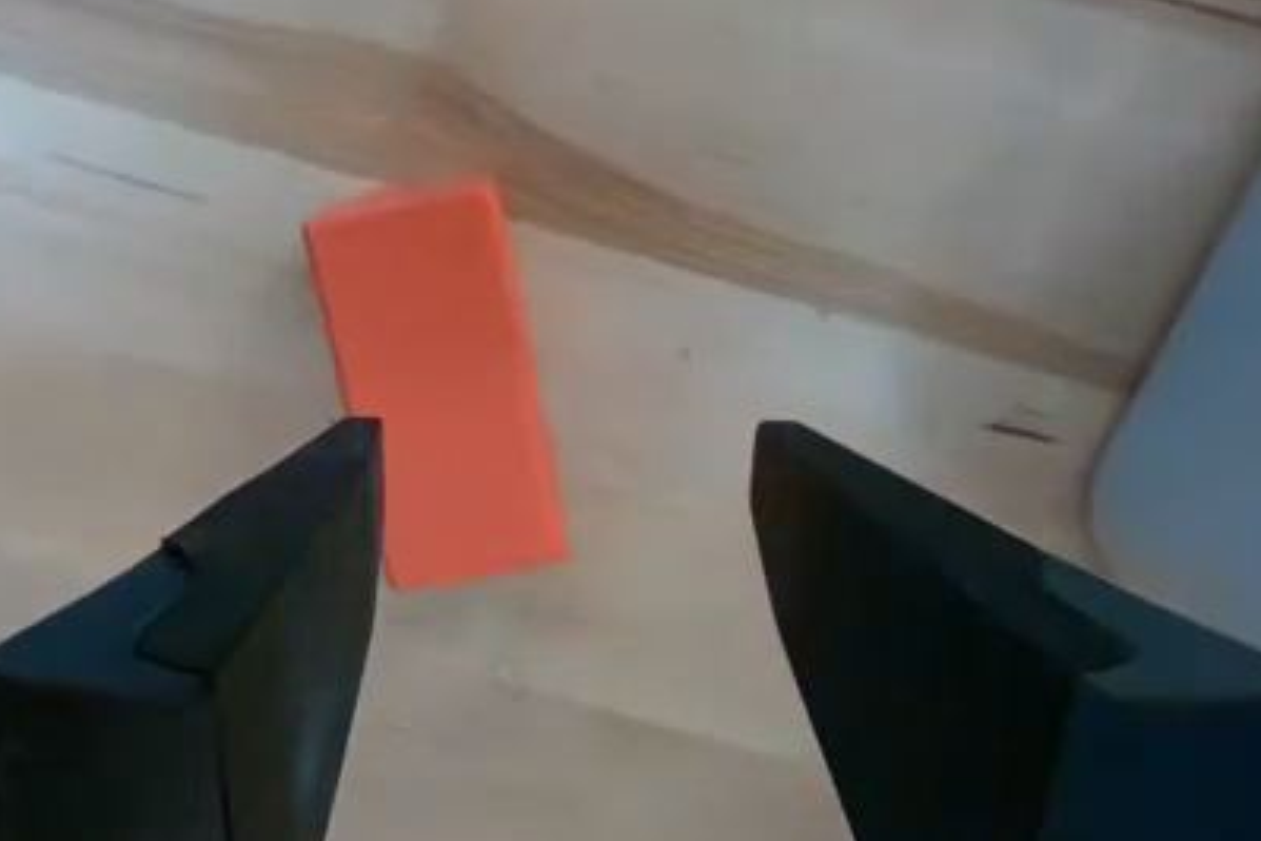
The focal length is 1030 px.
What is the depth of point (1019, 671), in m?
0.064
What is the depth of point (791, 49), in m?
0.170
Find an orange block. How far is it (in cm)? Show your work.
Position in the image: (412, 257)
Edge pixels: (397, 190), (481, 577)
Size in pixels = √((481 - 397)² + (577 - 190)²) = 396 px
Real size ≈ 6.1 cm
Distance from the camera = focal length · real size / size in pixels = 1030 · 6.1 / 396 = 15.9 cm
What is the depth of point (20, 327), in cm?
18.3
